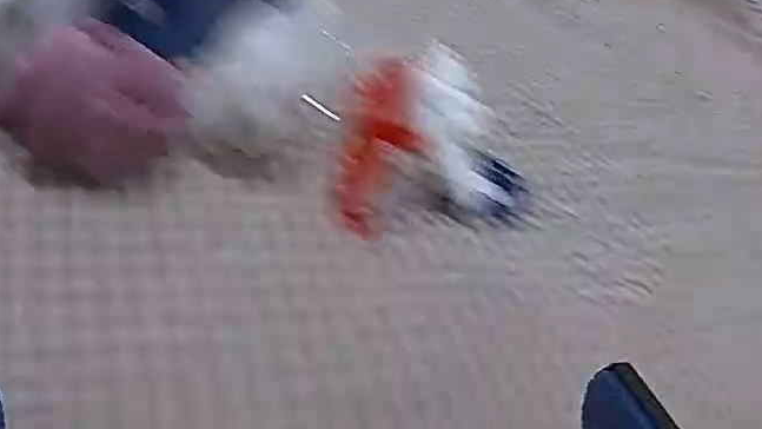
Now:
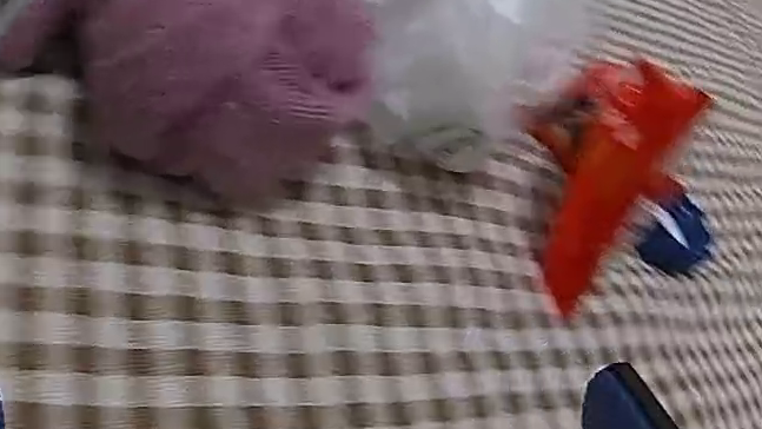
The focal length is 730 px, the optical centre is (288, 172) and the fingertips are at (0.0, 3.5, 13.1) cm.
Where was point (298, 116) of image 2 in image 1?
[133, 127]
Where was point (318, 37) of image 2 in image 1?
[149, 91]
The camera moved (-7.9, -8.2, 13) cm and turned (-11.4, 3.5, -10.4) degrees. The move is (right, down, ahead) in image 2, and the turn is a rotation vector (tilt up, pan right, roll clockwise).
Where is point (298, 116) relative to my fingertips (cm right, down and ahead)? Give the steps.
In image 1: (133, 127)
Lens distortion: small
Corrected for the turn = (133, 127) rotated by (11.4, -3.5, 10.4) degrees = (104, -57)
Parallax in x = 104 - 298 = -194 px
Pixels from centre = 104 - 288 = -184 px
Depth = (focal length * move right - pixels from centre * move ahead) / parallax = (730 * (-7.9) - (-184) * 13) / (-194) = (-5767 - (-2392)) / (-194) = -3375 / (-194) = 17.4 cm
Right of the camera = (x - centre x) * depth / focal length = (298 - 288) * 17.4 / 730 = 0.2 cm
Down from the camera = (y - centre y) * depth / focal length = (116 - 172) * 17.4 / 730 = -1.3 cm
Offset = (right, down, depth) - fingertips = (0.2, -1.3, 17.4) - (0.0, 3.5, 13.1) = (0.2, -4.8, 4.3) cm
Between the fingers? no
